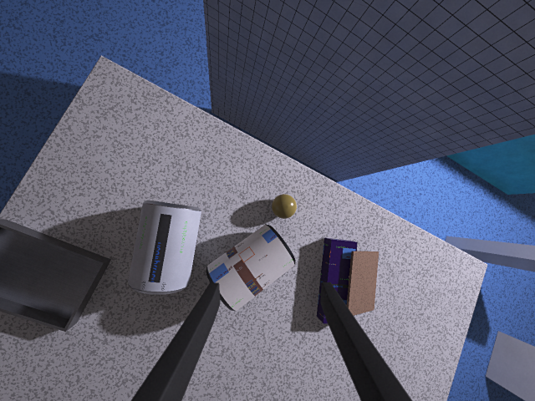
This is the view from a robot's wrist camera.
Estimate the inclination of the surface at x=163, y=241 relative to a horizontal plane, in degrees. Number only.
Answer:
4
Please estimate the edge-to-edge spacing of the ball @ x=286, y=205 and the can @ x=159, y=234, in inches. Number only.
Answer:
4.2
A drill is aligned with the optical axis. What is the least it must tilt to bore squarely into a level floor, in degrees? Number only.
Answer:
13
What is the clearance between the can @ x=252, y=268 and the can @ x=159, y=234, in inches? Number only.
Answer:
0.8
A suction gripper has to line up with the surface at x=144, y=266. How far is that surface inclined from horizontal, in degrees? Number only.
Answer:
23
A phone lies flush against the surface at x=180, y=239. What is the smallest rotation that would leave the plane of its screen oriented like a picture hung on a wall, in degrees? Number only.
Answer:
55
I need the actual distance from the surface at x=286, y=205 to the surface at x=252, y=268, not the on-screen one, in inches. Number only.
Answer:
4.2
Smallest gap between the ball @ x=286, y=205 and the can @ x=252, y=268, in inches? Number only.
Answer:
0.8
